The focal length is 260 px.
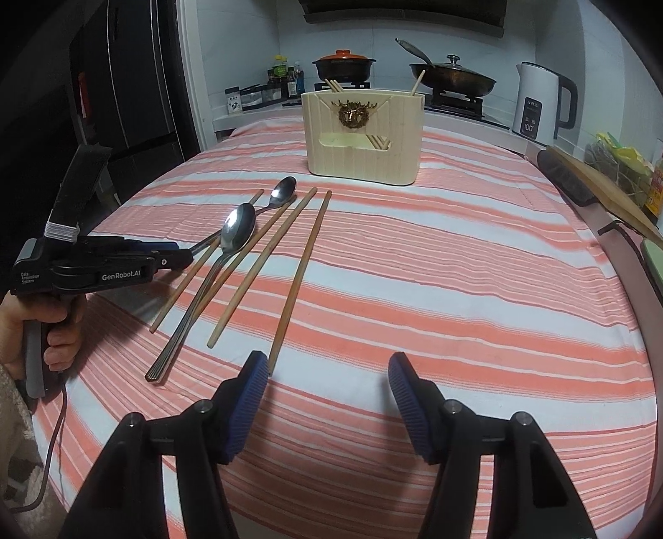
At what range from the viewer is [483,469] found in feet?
0.288

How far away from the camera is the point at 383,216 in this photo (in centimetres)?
26.4

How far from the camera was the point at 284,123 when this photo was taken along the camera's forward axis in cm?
65.6

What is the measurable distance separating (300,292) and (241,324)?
0.051 m

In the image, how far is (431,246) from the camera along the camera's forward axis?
0.226 meters

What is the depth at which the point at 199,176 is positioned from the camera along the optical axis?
0.413 m

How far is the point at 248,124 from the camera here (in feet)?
2.429

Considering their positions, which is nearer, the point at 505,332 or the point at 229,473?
the point at 229,473

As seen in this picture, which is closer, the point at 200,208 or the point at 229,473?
the point at 229,473

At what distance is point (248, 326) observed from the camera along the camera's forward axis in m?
0.170

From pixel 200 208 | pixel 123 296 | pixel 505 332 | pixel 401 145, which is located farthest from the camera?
pixel 200 208

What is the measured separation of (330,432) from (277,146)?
538mm

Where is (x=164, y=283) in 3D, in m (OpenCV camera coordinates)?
(-0.160, 0.011, 0.209)

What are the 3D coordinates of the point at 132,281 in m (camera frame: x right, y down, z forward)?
(-0.146, 0.006, 0.148)

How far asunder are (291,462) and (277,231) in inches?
8.10

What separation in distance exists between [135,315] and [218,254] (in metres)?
0.102

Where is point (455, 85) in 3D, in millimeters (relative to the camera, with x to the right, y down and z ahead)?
(406, -617, 612)

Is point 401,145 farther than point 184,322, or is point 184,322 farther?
point 401,145

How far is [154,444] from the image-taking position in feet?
0.175

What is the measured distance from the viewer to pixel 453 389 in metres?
0.128

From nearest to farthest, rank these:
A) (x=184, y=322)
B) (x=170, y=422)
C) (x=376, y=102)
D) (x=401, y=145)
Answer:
(x=170, y=422)
(x=184, y=322)
(x=376, y=102)
(x=401, y=145)

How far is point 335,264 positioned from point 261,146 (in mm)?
434

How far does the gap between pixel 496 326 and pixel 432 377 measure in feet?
0.223
